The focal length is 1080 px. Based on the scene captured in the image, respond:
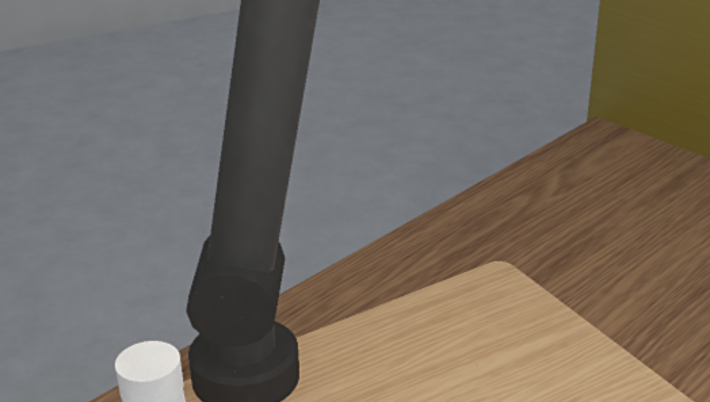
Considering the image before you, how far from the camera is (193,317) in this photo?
781 mm

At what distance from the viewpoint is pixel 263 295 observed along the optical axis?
30.28 inches

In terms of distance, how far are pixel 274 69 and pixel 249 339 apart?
211 millimetres

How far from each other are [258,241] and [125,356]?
0.249 meters

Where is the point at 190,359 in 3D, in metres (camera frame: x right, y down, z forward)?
(-0.125, 0.121, 0.829)

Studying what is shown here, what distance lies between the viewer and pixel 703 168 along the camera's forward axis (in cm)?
114.0

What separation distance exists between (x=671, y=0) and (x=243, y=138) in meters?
0.595

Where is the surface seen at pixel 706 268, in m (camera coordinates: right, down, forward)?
(0.324, 0.062, 0.979)

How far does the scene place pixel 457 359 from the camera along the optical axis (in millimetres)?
872

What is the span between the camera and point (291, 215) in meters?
2.319

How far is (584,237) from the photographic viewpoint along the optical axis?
1.027 m

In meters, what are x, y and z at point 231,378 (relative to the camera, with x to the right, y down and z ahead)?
(-0.092, 0.132, 0.805)

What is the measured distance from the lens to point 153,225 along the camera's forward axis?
2.296 m

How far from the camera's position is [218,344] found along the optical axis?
812mm

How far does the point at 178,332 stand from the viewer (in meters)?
1.979

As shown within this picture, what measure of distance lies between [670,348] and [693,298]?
0.079 meters
